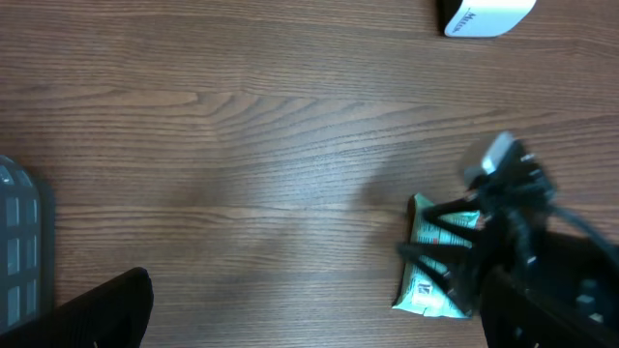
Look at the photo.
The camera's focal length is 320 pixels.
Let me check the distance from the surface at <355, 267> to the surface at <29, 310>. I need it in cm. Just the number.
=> 29.5
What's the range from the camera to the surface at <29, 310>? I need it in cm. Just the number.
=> 25.7
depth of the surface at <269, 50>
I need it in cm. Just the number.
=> 35.3
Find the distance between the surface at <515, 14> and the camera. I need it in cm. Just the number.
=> 35.1
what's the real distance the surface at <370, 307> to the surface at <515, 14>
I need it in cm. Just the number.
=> 36.7
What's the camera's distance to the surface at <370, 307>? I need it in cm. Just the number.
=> 34.4
